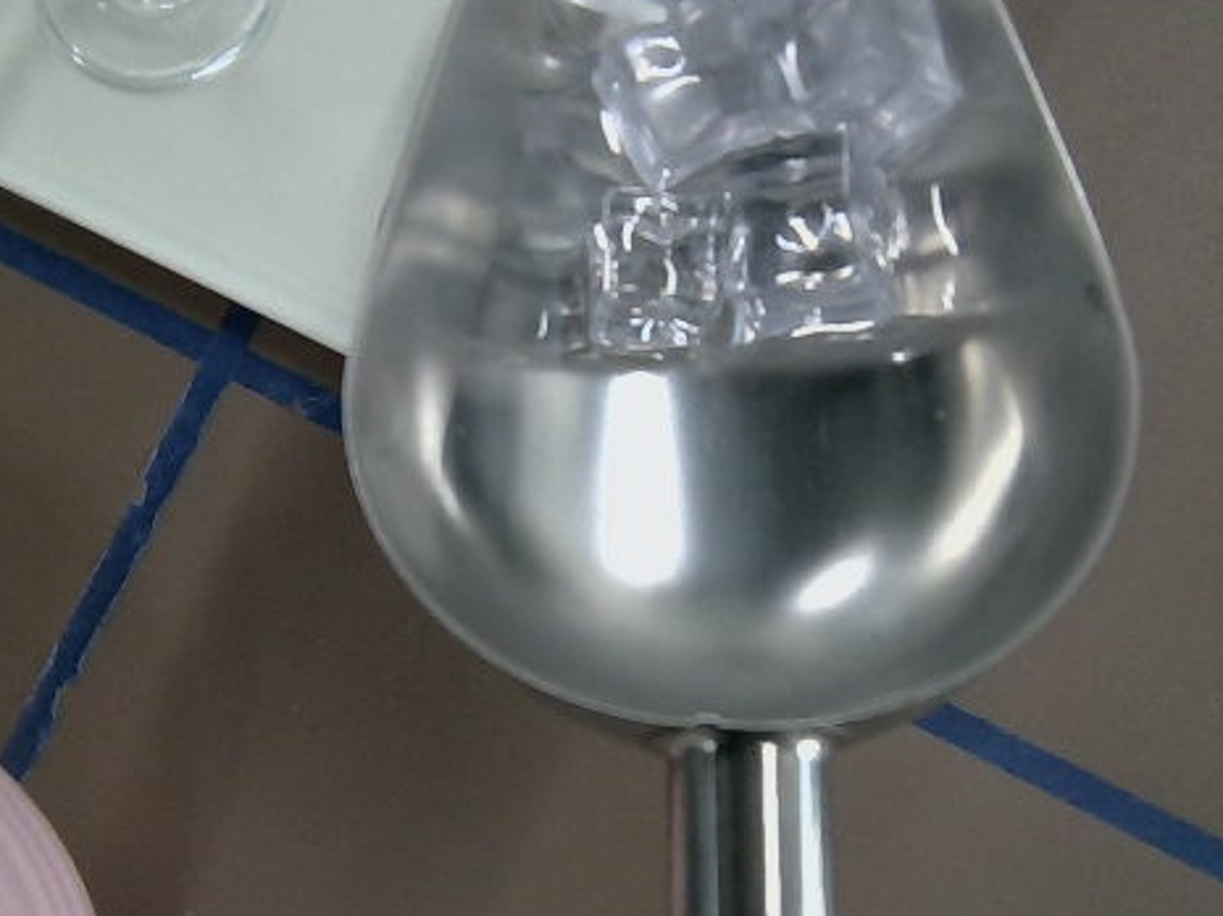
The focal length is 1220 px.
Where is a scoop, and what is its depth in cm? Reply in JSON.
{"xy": [748, 551], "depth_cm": 13.2}
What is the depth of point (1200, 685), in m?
0.32
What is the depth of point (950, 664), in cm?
13.6
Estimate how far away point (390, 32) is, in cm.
33.7
